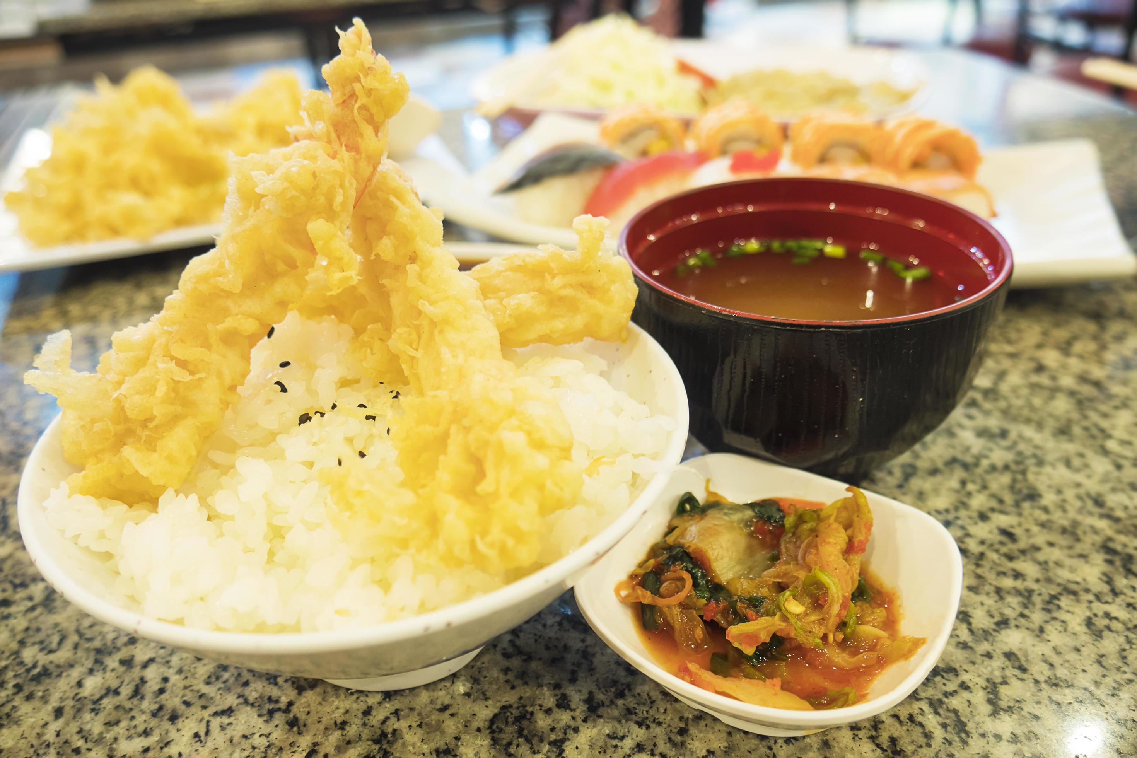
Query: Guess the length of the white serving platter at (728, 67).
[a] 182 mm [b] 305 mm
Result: [b]
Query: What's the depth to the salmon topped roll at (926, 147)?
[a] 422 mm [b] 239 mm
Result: [a]
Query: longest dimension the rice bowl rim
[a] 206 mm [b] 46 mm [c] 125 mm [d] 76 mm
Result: [c]
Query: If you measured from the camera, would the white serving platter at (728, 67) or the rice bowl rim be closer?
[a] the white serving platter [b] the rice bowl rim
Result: [b]
